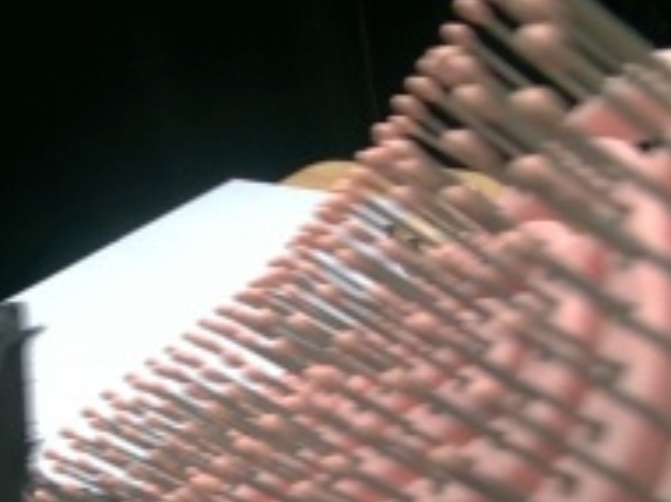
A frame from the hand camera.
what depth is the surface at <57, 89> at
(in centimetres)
119.5 cm
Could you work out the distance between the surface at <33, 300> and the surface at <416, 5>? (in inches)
42.0 in
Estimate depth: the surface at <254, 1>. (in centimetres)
144.2 cm
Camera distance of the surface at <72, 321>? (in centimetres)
45.1 cm
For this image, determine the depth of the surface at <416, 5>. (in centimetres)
139.5 cm
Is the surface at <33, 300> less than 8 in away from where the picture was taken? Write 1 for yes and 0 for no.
0
